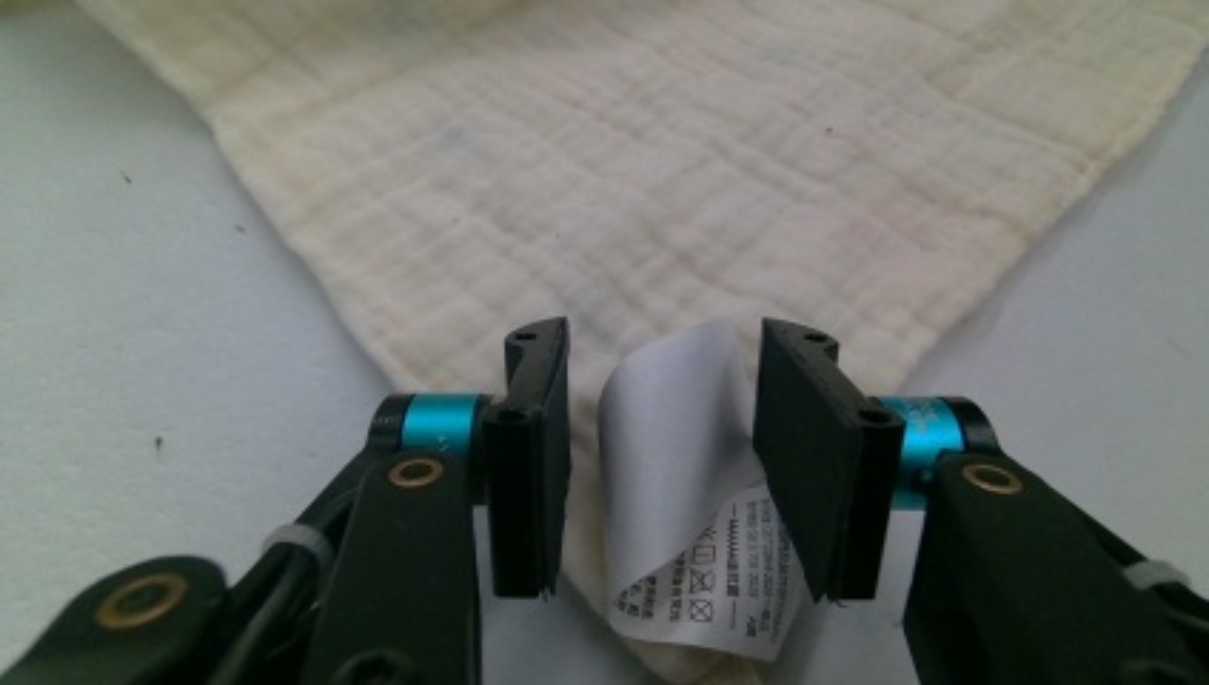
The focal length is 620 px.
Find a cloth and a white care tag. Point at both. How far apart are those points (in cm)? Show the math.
Cloth: at (642, 166), depth ≈ 14.2 cm
White care tag: at (708, 583), depth ≈ 8.1 cm
Difference in the image plane ≈ 7.2 cm
Depth difference = 14.2 - 8.1 = 6.1 cm
Distance = √(difference in the image plane² + depth difference²) = √(7.2² + 6.1²) = 9.4 cm
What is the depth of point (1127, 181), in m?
0.144
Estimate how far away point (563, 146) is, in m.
0.145
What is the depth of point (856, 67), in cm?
16.0
